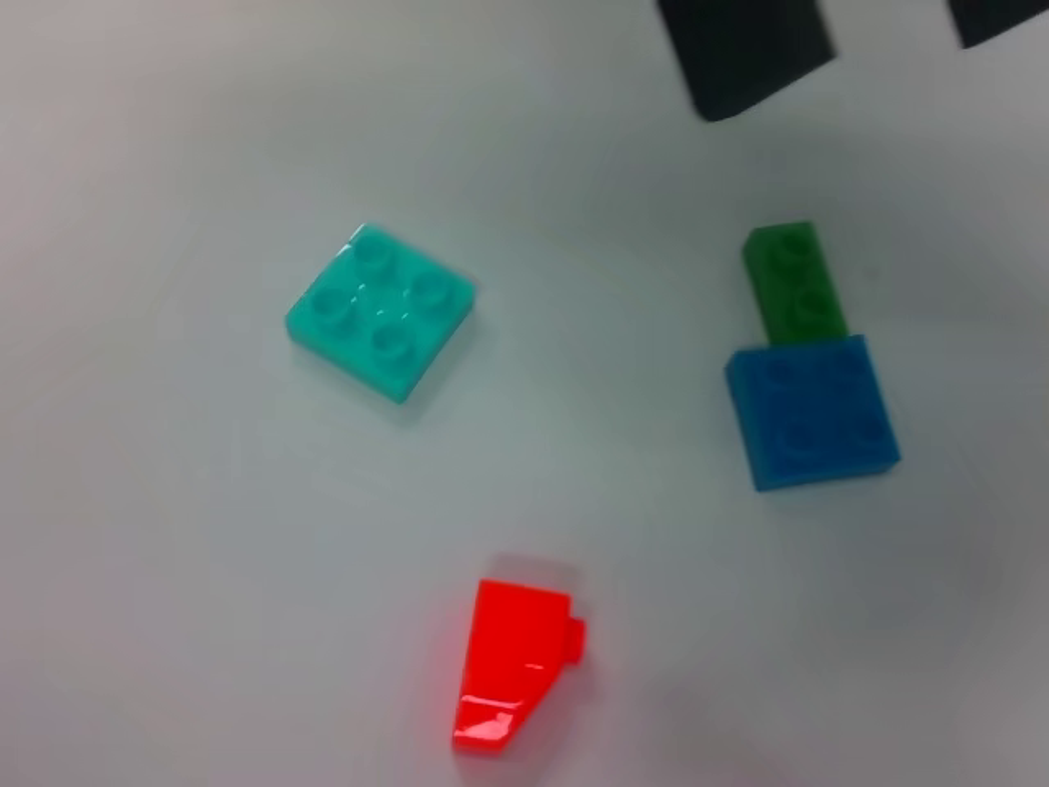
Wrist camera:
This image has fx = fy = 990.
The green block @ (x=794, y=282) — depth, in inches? about 9.2 in
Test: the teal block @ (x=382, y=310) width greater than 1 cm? yes
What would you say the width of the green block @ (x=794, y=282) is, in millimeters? about 18 mm
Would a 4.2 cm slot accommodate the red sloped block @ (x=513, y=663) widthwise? yes
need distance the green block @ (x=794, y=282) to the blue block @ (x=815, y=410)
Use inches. about 1.3 in
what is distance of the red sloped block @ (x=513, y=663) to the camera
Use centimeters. about 19.4 cm
